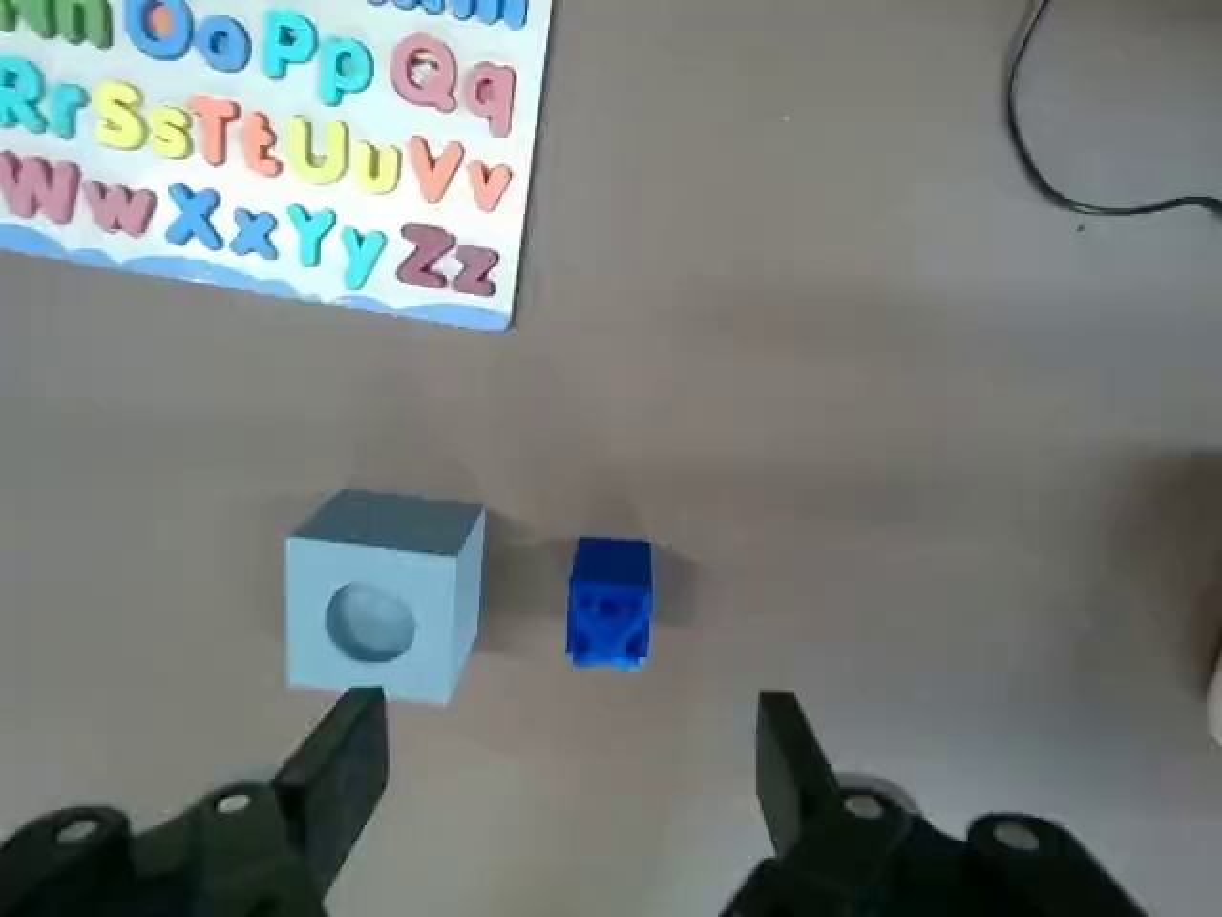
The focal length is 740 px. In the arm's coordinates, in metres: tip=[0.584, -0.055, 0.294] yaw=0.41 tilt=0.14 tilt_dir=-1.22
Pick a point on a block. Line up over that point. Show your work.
Block: at (613, 572)
Where the gripper would land: (612, 422)
Gap right in the image ≈ 0.001 m
Gap up in the image ≈ -0.077 m
Image right, in the arm's axes = (cos(yaw), sin(yaw)) = (cos(0.41), sin(0.41)) = (0.917, 0.399)
Image up, in the arm's axes = (-sin(yaw), cos(yaw)) = (-0.399, 0.917)
Move = gap right × image right + gap up × image up = 0.001 × (0.917, 0.399) + (-0.077) × (-0.399, 0.917) = (0.032, -0.070) m
Goal = tip + move = (0.584, -0.055) + (0.032, -0.070) = (0.616, -0.125) m
Distance to move = √(0.032² + (-0.070)²) = 0.077 m
Lined up before moving (within 0.02 m)? 0.077 ≥ 0.02, so no
